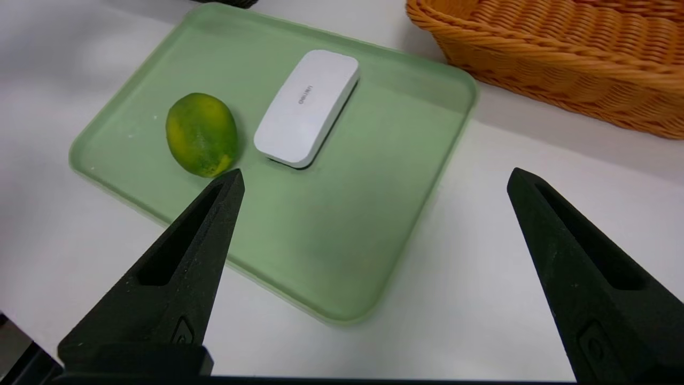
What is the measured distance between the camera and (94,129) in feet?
1.31

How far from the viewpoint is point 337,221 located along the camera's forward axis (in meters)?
0.31

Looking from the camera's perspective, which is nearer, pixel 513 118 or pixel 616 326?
pixel 616 326

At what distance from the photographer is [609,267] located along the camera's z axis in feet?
0.26

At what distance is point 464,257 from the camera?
0.28 m

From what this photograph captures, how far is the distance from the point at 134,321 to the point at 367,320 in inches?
9.11

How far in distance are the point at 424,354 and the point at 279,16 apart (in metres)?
0.41

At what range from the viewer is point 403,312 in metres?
0.27

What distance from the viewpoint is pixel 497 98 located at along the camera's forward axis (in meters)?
0.34

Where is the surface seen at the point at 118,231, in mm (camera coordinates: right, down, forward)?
(-226, 37, 344)

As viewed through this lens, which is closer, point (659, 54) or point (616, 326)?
point (616, 326)

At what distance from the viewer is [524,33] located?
252 mm

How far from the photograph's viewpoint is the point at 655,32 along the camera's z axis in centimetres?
32.8

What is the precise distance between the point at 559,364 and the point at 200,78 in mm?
446

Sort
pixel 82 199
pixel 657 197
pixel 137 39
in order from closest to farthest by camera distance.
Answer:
pixel 657 197 < pixel 82 199 < pixel 137 39

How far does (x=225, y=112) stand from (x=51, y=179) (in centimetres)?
23.4

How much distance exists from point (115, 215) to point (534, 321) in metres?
0.40

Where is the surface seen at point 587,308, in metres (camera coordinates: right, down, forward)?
(0.054, 0.025, 0.076)

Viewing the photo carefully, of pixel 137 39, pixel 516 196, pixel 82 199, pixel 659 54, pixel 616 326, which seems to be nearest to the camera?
pixel 616 326

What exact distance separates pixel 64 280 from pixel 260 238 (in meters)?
0.20

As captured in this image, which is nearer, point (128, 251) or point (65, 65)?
point (128, 251)

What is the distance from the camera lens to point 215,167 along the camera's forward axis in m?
0.31

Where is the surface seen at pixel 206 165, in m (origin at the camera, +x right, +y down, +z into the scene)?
(-0.124, -0.026, 0.309)
